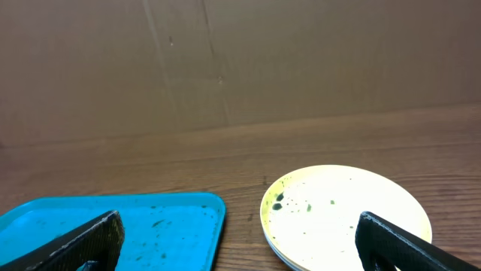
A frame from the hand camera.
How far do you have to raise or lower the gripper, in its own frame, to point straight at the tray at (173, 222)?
It's 19.7 centimeters down in the gripper's frame.
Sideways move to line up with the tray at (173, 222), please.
Should be 9.8 centimeters to the left.
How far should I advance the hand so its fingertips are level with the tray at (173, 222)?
I'd say 20.2 centimeters.
